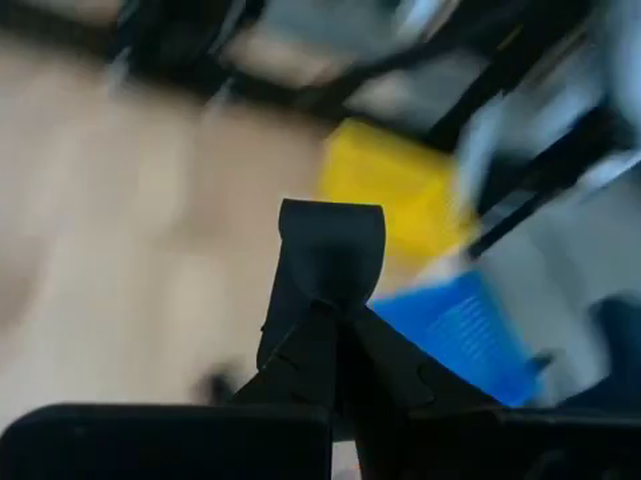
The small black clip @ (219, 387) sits 33.8cm from the camera.
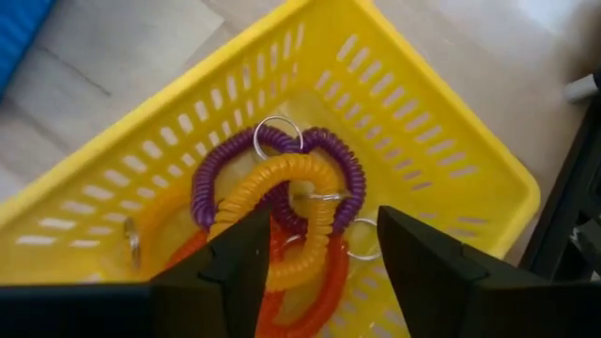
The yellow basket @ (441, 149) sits 12.6cm from the camera.
